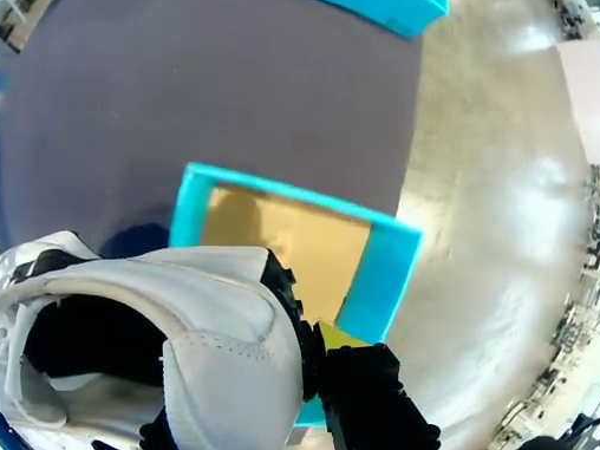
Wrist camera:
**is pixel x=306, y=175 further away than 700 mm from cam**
no

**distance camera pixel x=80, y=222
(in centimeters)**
It's 31.4 cm away.

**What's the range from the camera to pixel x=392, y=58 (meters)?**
About 0.393 m from the camera.

